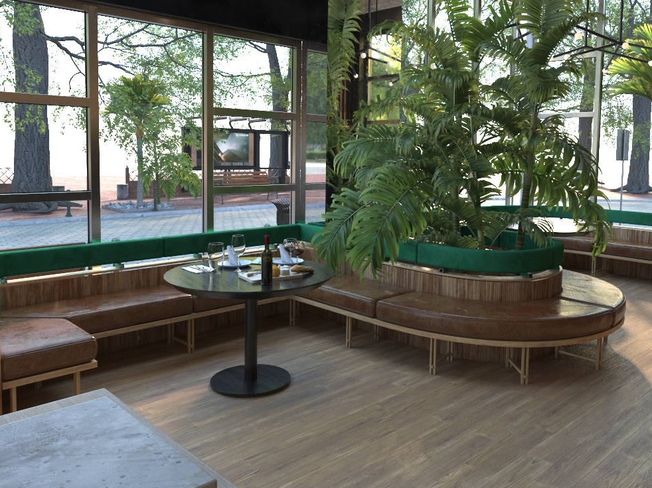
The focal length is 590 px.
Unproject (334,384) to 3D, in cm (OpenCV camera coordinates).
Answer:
(6, 94, 406)

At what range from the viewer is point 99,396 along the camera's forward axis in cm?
131

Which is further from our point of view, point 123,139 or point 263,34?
point 263,34

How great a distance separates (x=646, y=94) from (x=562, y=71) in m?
3.57

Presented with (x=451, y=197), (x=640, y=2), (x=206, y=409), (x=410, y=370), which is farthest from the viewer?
(x=640, y=2)

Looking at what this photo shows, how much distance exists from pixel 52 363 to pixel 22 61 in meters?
2.16

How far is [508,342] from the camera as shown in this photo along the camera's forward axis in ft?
12.8

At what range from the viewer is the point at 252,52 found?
540 cm

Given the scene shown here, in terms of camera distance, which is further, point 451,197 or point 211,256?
point 451,197

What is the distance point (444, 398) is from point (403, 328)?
0.61 metres

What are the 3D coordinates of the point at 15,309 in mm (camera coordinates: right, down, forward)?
(-2050, 428, 4159)

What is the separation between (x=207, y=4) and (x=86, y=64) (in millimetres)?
1107

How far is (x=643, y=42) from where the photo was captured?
23.3 feet

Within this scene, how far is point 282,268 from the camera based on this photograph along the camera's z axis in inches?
151

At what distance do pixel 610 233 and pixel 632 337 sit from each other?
3.14ft

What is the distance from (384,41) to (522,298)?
3046mm

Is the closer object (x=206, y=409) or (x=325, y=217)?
(x=206, y=409)

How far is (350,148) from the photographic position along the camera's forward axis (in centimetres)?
536

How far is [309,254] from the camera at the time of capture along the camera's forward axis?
5.72m

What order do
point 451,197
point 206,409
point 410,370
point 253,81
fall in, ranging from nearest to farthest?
point 206,409
point 410,370
point 451,197
point 253,81

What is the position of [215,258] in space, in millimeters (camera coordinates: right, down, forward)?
(-696, 90, 3832)

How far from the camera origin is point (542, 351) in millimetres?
4529

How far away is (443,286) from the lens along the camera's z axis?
14.9ft
